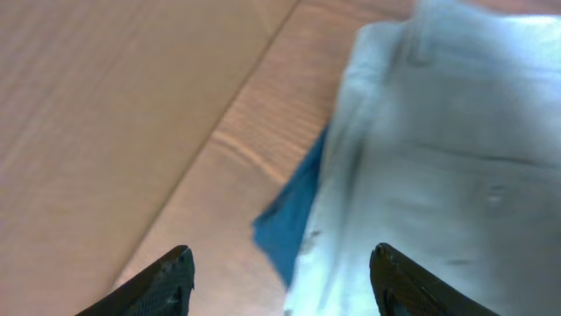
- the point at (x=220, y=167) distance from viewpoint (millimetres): 310
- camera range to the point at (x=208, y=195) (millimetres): 305
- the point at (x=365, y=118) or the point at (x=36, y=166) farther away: point at (x=365, y=118)
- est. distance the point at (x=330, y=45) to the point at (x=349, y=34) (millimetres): 23
